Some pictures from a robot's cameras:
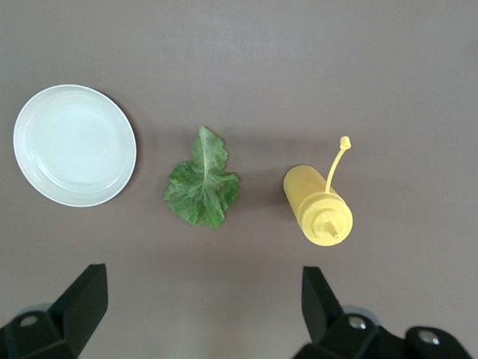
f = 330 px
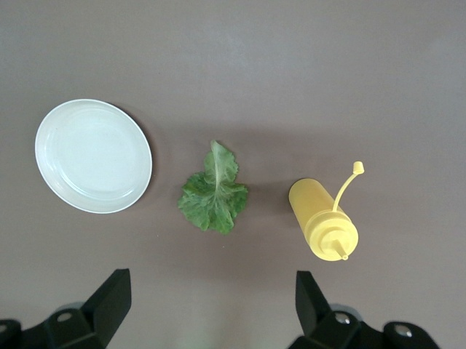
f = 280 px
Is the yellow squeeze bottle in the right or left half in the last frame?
Right
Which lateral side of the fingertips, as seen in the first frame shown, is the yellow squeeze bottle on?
Right
